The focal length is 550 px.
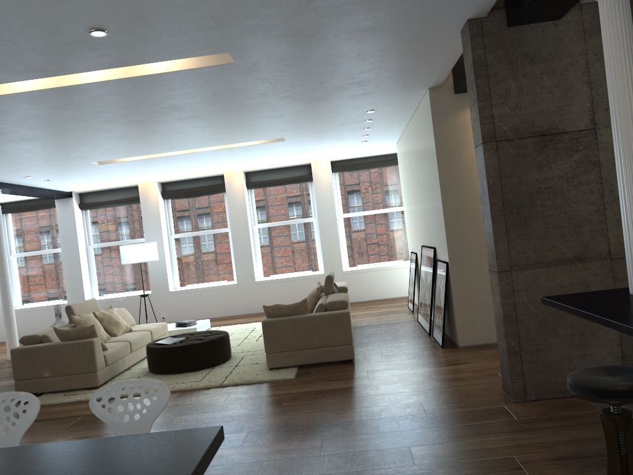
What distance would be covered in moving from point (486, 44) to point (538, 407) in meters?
2.79

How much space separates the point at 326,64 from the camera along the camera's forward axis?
495 cm

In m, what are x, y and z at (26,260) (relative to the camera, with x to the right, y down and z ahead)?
(-6.39, 0.51, 12.06)

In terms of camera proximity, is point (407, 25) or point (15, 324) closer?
point (407, 25)

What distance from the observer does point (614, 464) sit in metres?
2.48

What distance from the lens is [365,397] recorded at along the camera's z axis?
4834 millimetres

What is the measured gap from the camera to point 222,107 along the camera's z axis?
6032mm

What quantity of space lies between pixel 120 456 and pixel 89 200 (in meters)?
10.8

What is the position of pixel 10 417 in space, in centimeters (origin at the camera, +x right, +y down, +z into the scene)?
(-159, 94, 285)

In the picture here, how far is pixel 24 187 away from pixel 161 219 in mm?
2670

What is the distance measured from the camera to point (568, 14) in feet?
13.8

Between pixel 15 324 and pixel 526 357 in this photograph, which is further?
pixel 15 324

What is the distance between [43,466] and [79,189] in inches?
401

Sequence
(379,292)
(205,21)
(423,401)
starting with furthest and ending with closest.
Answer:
(379,292) → (423,401) → (205,21)

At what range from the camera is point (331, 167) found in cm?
1157

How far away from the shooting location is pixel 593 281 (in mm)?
4216

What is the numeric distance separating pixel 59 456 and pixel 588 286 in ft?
12.3

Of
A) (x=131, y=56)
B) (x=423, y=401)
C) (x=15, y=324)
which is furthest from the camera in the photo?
(x=15, y=324)

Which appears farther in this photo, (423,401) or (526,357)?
(423,401)

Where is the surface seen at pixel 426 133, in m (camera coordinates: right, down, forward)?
(1.36, -1.28, 6.76)

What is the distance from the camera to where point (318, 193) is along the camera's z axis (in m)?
11.4

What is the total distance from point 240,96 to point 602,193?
3.50 meters

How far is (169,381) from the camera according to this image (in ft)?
20.4
